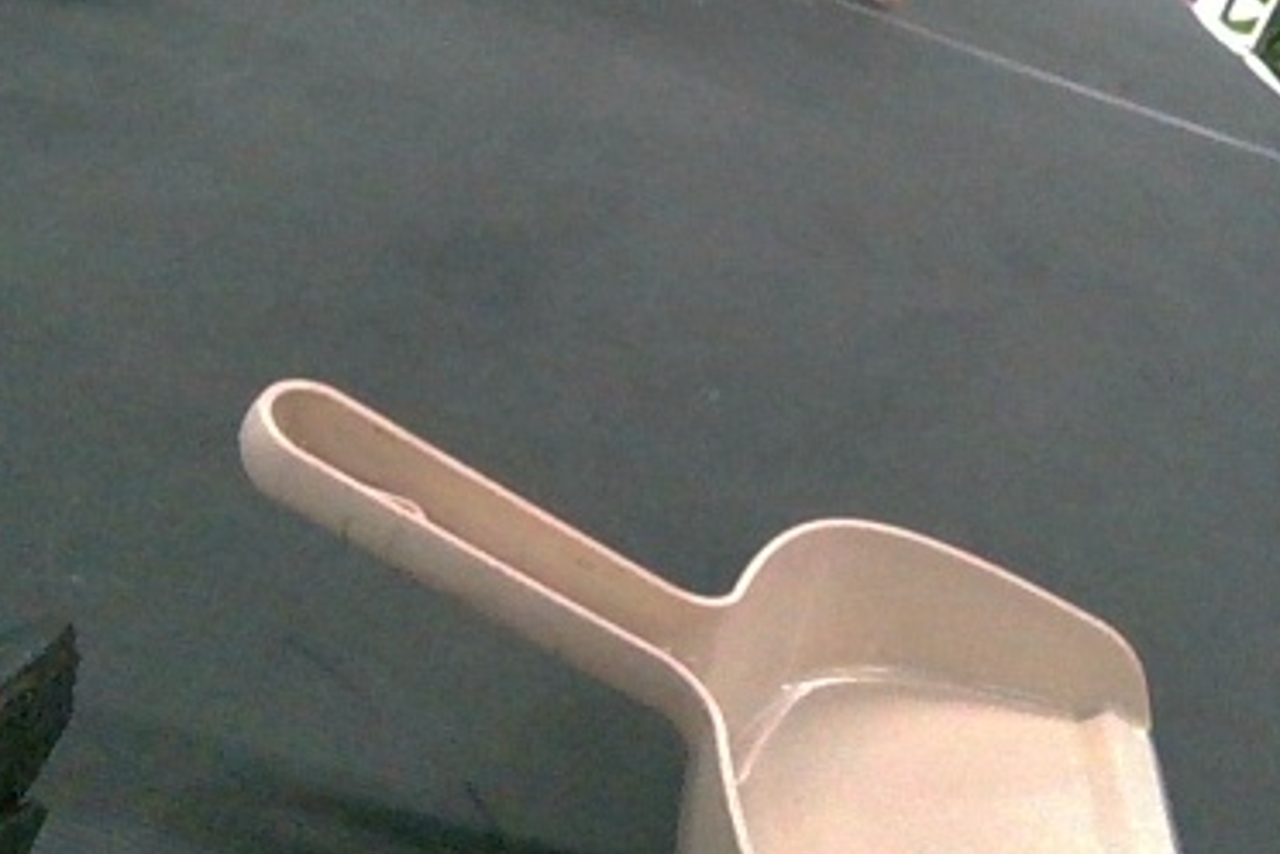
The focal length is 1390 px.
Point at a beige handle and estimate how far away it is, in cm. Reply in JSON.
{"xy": [325, 456], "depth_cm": 34.8}
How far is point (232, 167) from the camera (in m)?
0.684
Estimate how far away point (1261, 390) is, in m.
0.862
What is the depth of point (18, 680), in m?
0.089
